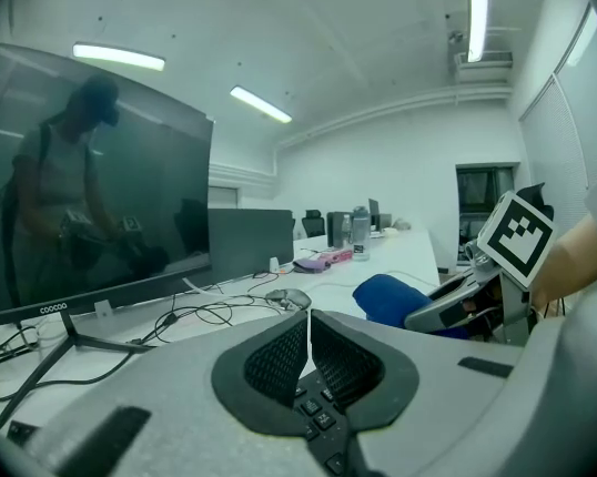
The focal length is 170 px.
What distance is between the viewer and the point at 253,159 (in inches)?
140.84

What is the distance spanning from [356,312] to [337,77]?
343.0cm

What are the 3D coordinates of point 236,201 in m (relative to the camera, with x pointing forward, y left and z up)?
(3.985, 1.538, 0.916)

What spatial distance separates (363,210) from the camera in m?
0.74

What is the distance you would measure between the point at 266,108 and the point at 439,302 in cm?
307.6

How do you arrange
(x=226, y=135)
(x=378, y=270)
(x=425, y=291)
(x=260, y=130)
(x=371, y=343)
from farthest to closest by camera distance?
(x=260, y=130) > (x=226, y=135) > (x=378, y=270) > (x=425, y=291) > (x=371, y=343)

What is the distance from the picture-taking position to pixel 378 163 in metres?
2.63

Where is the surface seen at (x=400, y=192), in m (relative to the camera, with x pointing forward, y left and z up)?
(2.474, -1.694, 0.756)

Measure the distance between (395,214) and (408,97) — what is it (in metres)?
2.05

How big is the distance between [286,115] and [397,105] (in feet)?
6.23

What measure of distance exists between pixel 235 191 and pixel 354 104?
3318 mm

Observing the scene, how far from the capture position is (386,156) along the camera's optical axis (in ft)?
8.31

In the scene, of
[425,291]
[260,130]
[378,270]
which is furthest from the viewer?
[260,130]

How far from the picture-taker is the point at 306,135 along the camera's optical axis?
325.9cm

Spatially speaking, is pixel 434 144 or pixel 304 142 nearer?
pixel 434 144

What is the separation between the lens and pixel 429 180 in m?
2.16

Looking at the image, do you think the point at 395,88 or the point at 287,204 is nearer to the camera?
the point at 395,88

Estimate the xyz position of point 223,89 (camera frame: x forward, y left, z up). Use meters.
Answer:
(2.177, 1.339, 2.593)

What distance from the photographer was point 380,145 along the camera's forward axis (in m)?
2.58

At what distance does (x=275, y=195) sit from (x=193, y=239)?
3992 mm

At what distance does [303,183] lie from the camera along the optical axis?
11.897 ft

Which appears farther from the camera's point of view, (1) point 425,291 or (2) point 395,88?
(2) point 395,88

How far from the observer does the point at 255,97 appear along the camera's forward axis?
1.96 metres
